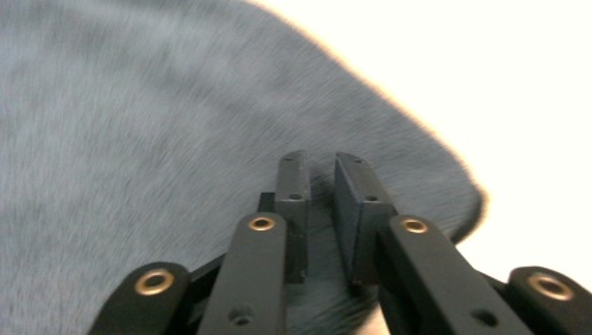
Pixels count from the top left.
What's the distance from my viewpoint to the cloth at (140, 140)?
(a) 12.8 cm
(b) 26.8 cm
a

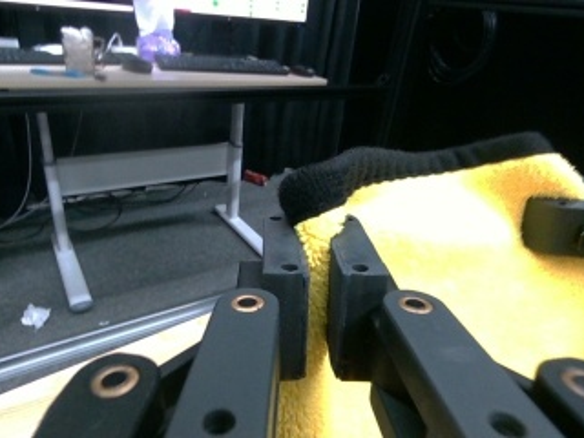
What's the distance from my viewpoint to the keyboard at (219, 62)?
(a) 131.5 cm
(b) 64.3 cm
a

